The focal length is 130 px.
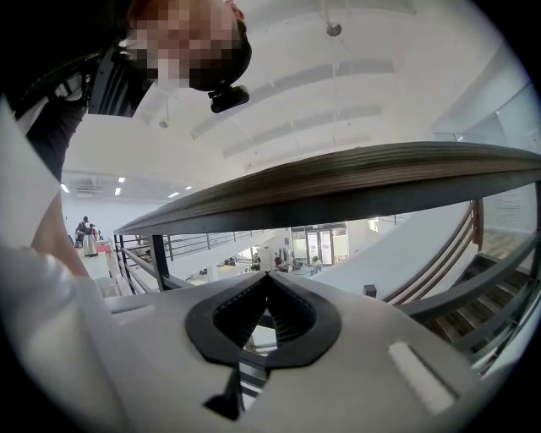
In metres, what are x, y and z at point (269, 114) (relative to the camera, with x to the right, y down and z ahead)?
(-0.003, -2.388, 2.660)

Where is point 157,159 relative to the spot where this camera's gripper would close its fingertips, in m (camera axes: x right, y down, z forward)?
(-2.455, -1.244, 2.075)

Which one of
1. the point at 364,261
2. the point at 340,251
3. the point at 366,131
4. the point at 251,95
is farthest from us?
the point at 340,251

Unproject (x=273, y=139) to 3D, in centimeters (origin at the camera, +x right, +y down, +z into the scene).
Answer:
(11.7, -212.7, 338.0)

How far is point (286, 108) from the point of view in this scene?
98.25 inches

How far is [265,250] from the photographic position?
7479 mm

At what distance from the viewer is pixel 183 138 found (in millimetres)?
2726

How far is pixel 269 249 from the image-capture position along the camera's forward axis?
7403mm

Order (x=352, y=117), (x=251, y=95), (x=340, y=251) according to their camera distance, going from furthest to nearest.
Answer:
(x=340, y=251) → (x=352, y=117) → (x=251, y=95)

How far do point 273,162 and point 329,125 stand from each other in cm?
241.3

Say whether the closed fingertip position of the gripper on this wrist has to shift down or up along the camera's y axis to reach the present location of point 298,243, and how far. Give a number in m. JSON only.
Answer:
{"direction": "down", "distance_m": 1.685}

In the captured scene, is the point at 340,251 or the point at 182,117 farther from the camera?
the point at 340,251

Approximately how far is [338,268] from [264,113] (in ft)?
11.139

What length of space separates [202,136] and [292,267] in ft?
23.516

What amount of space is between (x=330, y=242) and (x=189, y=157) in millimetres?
7109

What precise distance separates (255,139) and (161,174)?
2.727 meters

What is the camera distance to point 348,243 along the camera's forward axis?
5.886 m

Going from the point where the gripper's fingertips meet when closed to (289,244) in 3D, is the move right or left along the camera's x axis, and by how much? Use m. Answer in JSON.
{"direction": "right", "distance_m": 1.142}

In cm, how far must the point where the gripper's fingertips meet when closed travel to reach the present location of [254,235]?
548.0

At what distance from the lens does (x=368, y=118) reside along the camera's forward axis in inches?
98.79

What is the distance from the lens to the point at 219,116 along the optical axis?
7.990ft

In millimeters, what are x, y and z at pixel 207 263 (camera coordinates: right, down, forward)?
(-1610, 1304, 3038)

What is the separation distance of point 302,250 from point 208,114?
717.9cm

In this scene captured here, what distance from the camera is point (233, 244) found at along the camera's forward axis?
4.098m

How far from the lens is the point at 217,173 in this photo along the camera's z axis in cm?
391.9

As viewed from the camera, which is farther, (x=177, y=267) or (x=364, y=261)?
(x=177, y=267)
